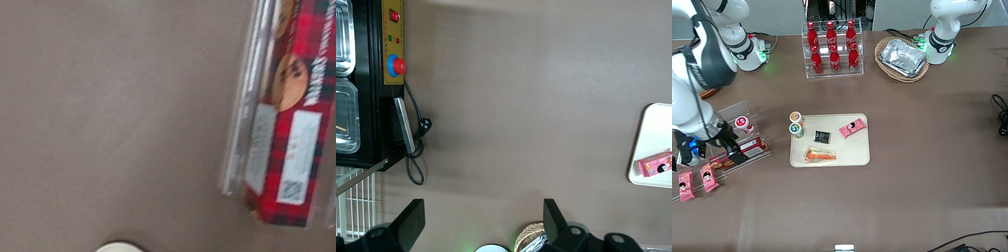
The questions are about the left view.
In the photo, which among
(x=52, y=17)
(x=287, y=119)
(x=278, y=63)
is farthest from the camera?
(x=52, y=17)

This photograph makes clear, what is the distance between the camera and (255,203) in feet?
1.32

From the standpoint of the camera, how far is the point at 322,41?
372 millimetres

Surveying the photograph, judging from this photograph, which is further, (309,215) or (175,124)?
(175,124)

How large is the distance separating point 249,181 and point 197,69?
0.410 feet

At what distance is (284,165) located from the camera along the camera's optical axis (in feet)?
1.25

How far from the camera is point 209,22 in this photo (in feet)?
1.58

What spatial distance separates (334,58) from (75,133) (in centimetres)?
25.8

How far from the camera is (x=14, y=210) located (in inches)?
19.65

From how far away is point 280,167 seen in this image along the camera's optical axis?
1.246 feet

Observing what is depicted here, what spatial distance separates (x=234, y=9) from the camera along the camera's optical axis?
48.0 centimetres

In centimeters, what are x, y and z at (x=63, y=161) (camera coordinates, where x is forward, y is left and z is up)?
(49.4, 11.1, -3.8)

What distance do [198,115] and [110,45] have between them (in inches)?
4.51

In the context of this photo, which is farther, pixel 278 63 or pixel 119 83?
pixel 119 83

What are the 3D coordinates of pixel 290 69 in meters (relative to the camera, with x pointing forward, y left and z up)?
(0.373, -0.093, 0.043)

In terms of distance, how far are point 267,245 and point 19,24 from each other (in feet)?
1.13

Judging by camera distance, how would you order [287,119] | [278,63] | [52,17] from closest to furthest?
[287,119] < [278,63] < [52,17]

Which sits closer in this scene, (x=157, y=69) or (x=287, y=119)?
(x=287, y=119)

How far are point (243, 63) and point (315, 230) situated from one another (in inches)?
7.37

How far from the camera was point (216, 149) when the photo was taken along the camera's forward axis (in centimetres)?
49.1

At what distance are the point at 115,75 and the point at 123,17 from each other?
58 mm

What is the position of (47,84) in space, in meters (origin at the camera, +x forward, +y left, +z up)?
(0.488, 0.126, 0.043)

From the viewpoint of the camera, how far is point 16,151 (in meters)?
0.49
